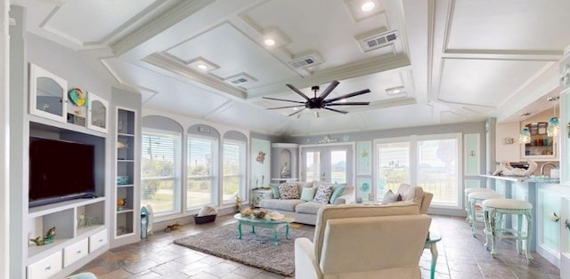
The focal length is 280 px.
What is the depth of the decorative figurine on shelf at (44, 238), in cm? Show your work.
Endpoints: (29, 241), (55, 227)
Real size ≈ 32.4 cm
Size in pixels = √((55 - 29)² + (241 - 227)²) = 30 px
Distance = focal length × real size / size in pixels = 280 × 32.4 / 30 = 302.4 cm
